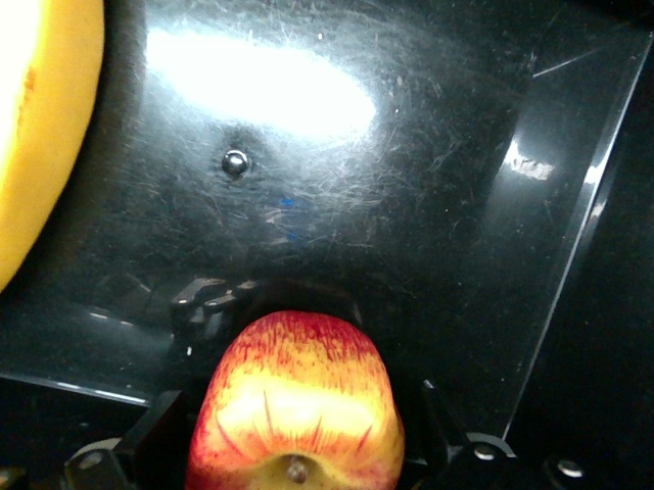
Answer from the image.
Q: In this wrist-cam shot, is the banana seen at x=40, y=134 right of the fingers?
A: No.
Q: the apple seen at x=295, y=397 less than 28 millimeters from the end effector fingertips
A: No.
